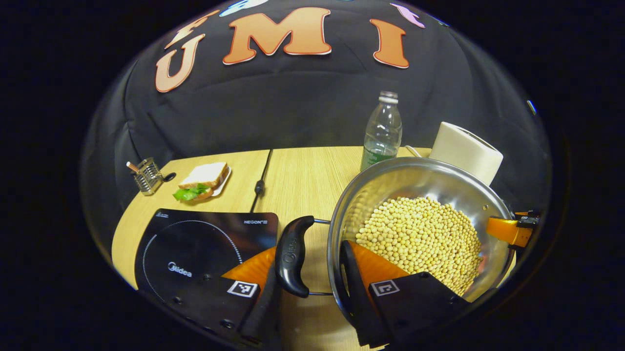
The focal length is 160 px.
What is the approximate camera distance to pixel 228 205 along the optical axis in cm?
28.3

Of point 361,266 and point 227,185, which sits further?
point 227,185

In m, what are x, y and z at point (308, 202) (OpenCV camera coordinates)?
(-0.005, 0.055, 0.292)

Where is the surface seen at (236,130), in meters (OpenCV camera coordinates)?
(-0.271, -0.192, 0.499)

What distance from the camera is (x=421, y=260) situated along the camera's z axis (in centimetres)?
13.1

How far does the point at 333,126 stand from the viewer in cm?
47.7

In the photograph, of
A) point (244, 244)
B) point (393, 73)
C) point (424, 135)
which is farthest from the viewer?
point (424, 135)

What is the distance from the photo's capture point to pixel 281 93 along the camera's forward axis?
1.380 feet

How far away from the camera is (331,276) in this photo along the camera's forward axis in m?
0.088

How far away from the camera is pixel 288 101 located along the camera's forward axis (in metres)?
0.437

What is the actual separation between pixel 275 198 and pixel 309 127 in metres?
0.304

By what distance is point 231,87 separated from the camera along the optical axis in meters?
0.393

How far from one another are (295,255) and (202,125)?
0.625m

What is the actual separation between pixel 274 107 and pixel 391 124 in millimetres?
383

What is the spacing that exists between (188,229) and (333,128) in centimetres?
48.7

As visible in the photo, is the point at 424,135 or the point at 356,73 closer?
the point at 356,73

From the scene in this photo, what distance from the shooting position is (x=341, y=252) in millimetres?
121

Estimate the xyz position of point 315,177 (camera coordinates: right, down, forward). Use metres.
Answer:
(0.009, 0.001, 0.362)

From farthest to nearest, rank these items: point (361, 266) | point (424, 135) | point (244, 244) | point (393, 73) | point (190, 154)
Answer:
point (190, 154) → point (424, 135) → point (393, 73) → point (244, 244) → point (361, 266)

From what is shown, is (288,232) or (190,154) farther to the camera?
(190,154)

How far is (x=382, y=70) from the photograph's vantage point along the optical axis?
13.03 inches

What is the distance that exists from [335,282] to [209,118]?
2.089 feet

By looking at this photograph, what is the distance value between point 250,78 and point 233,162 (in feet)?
1.051
